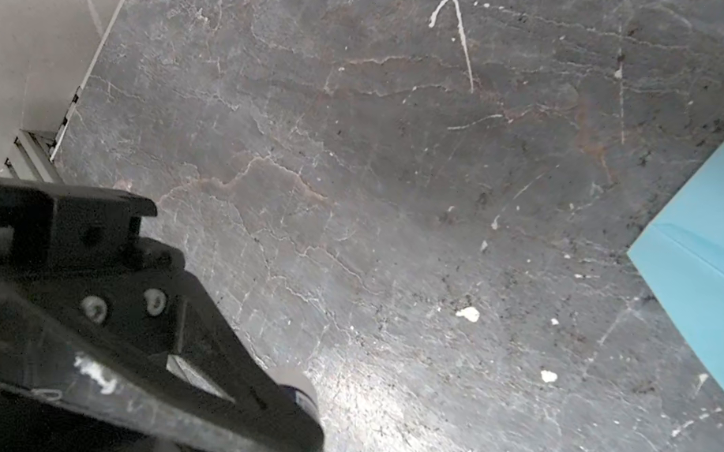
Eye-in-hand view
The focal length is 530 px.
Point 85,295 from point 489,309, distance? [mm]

Estimated: 237 millimeters.

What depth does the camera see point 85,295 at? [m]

Depth: 0.128 meters.

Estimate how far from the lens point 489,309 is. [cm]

Maybe 31.5 centimeters.

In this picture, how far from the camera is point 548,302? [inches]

Point 548,302 sits about 11.9 inches away.

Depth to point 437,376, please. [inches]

That's 12.7 inches.

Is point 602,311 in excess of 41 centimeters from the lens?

nope

